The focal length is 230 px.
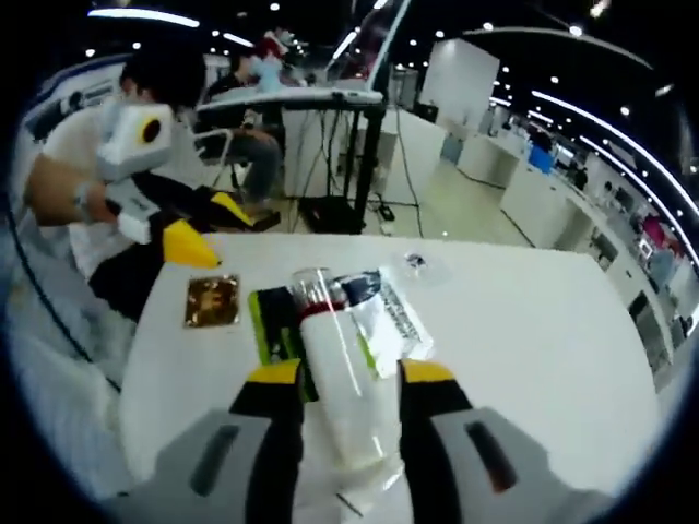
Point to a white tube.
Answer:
(344,393)

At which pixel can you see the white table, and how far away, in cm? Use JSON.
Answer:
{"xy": [524, 328], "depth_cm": 24.1}

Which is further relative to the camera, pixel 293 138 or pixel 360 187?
pixel 293 138

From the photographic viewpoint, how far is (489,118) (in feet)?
8.83

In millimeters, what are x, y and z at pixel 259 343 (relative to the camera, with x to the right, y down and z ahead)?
(-83, 76, 187)

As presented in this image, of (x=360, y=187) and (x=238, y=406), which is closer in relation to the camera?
(x=238, y=406)

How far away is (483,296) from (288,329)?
0.25m

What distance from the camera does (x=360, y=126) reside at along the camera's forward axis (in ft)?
4.60

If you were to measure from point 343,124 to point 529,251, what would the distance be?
1.44 meters

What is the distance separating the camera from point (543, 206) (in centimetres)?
167.5

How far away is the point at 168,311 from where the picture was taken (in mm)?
185

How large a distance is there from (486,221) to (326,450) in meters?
2.48

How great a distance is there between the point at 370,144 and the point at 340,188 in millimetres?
1300

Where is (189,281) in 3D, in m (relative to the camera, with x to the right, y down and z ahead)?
(-0.187, 0.024, 0.217)

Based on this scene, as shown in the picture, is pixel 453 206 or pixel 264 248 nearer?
pixel 264 248

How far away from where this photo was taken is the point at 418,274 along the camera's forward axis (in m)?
0.29

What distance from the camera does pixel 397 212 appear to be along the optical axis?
1852mm

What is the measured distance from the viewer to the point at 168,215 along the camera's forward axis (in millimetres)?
134

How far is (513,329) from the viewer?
0.24 meters
